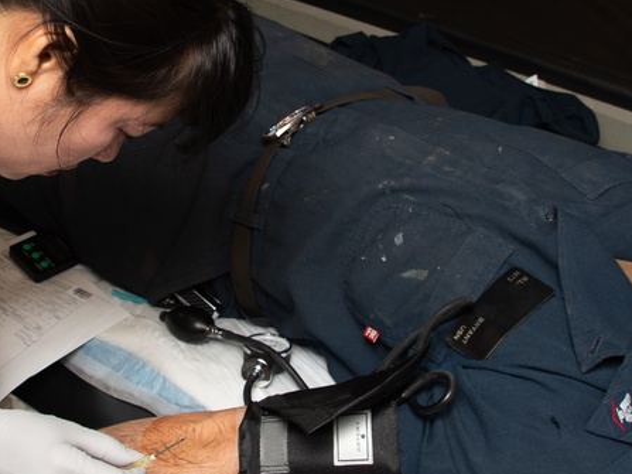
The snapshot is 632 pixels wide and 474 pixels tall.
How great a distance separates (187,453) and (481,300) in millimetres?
437

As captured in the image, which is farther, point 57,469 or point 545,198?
point 545,198

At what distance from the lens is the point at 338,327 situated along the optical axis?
4.90ft

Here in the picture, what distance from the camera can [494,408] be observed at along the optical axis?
52.4 inches

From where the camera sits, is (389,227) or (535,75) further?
(535,75)

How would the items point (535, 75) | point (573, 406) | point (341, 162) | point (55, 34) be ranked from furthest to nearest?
point (535, 75), point (341, 162), point (573, 406), point (55, 34)

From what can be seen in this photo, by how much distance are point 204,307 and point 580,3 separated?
1.31m

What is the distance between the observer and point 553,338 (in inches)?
55.0

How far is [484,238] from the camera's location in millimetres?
1484

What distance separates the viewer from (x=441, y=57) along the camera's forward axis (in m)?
2.22

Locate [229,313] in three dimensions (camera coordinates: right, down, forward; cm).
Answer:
(-13, 12, 166)

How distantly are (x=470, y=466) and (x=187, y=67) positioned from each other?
60 centimetres

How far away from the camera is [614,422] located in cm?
132

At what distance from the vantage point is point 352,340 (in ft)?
4.87

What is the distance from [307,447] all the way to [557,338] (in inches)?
14.3

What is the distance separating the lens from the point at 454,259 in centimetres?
146

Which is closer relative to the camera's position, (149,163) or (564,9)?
(149,163)

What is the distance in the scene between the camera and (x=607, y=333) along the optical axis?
4.54 ft

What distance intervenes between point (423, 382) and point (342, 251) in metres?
0.29

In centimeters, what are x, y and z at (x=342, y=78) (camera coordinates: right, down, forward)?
(5, -27, 181)

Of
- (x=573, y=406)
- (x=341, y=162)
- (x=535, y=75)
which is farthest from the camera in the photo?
(x=535, y=75)

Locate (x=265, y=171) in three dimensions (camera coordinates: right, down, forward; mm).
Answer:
(-78, -100, 1641)

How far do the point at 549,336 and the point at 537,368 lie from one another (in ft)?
0.18
